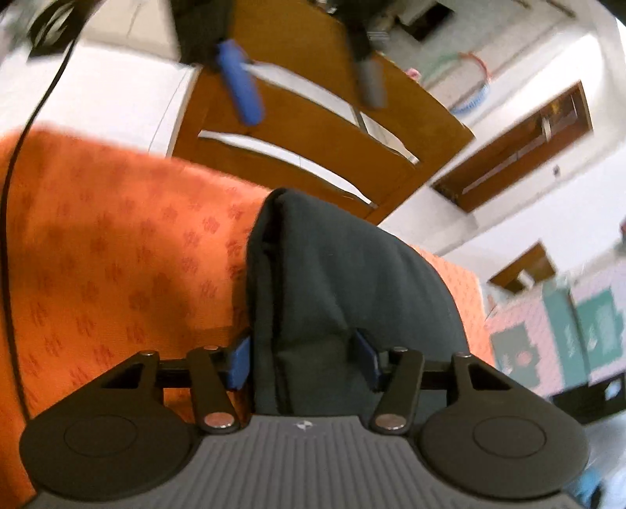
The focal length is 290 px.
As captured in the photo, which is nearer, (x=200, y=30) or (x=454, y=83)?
(x=200, y=30)

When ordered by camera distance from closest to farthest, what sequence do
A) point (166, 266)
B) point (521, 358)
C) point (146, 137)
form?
point (166, 266) < point (521, 358) < point (146, 137)

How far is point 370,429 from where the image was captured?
5.5 centimetres

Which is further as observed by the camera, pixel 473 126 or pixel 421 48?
pixel 421 48

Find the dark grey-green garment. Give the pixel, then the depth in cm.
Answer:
(332, 275), 14.9 cm

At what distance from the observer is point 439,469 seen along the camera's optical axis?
3.9cm

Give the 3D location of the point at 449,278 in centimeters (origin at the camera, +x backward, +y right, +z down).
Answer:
(-35.7, 19.1, 1.7)

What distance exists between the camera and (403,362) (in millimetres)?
86

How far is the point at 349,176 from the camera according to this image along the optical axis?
0.470 metres

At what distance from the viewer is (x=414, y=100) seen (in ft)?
1.207

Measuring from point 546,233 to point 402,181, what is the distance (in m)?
0.875

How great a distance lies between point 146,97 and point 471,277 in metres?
1.570

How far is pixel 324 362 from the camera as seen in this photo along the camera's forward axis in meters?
0.134

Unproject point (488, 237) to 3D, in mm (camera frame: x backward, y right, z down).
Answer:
(-1094, 795, -123)

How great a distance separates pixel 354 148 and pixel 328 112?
7.6cm

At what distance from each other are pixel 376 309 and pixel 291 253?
61 mm

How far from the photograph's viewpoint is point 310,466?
0.043m

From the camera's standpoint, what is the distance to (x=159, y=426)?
0.050 metres
